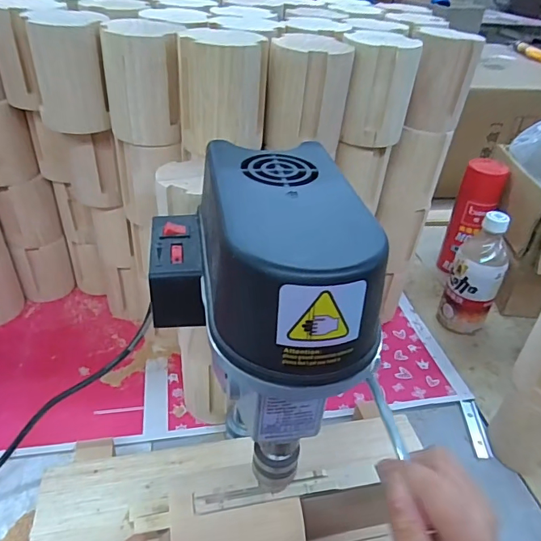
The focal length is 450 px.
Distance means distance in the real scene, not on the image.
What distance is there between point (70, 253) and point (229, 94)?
40.4 cm

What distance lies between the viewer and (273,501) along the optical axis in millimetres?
345

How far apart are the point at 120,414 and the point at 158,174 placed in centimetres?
30.5

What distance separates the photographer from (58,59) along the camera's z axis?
0.421m

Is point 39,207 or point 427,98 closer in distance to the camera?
point 427,98

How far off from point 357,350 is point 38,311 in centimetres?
58.9

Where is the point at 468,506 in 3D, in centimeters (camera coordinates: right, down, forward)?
(11.2, 13.4, 25.7)

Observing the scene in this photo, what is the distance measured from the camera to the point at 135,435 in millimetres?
514

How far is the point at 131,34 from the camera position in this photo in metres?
0.395

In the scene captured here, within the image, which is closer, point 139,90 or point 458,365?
point 139,90

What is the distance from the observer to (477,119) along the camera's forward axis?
97.4cm

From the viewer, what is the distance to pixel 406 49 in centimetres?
43.2

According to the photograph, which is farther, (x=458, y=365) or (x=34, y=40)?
(x=458, y=365)

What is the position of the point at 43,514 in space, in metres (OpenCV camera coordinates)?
(-0.205, 0.220, 0.409)

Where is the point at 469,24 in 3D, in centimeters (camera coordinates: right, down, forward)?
(43.4, -53.6, 98.4)

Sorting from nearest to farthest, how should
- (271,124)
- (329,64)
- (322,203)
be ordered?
(322,203) < (329,64) < (271,124)

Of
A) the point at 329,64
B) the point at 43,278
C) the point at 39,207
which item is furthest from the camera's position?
the point at 43,278

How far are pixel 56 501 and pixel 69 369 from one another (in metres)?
0.197

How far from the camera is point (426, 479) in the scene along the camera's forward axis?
0.847 ft

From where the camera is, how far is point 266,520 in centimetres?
34.1

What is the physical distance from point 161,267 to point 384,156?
0.329 meters

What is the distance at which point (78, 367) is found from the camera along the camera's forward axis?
58.9 cm

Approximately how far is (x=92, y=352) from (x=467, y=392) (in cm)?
50.2
